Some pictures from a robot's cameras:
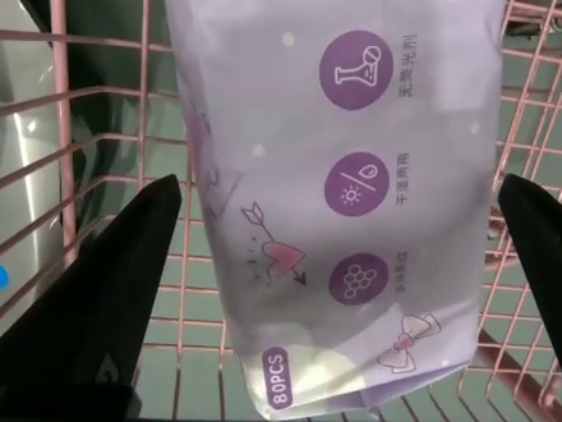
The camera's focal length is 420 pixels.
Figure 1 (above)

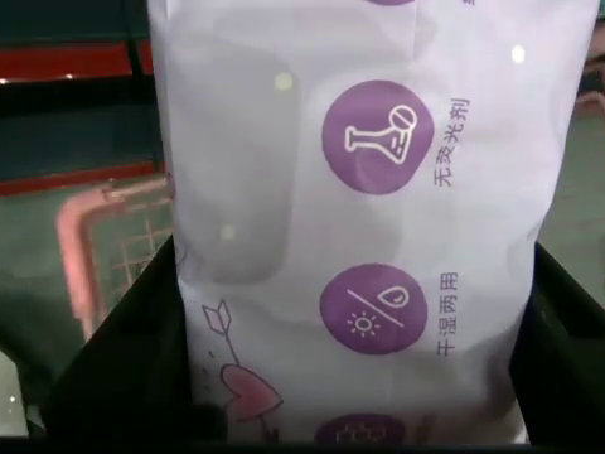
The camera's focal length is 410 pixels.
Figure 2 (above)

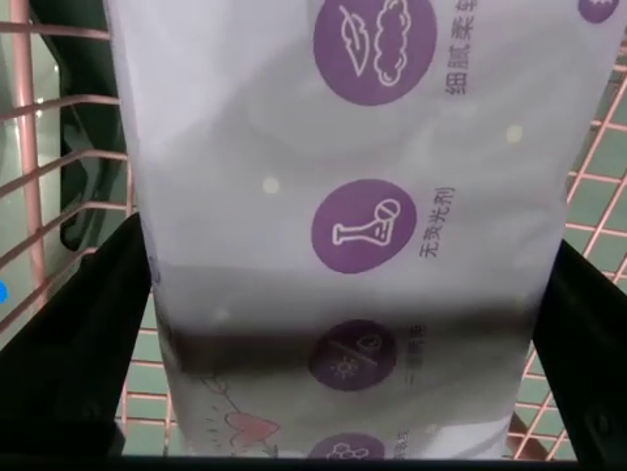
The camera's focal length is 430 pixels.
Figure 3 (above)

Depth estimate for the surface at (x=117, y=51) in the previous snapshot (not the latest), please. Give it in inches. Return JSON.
{"answer_in": 20.0}
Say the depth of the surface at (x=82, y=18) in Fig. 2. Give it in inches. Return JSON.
{"answer_in": 19.2}
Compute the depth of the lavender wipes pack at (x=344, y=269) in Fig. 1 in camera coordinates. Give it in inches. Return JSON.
{"answer_in": 5.0}
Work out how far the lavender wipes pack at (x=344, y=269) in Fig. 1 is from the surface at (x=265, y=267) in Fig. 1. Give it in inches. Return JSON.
{"answer_in": 1.0}
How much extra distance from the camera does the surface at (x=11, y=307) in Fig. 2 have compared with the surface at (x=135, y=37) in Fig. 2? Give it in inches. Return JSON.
{"answer_in": 9.3}
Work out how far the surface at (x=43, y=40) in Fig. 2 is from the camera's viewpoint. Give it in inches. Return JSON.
{"answer_in": 18.6}
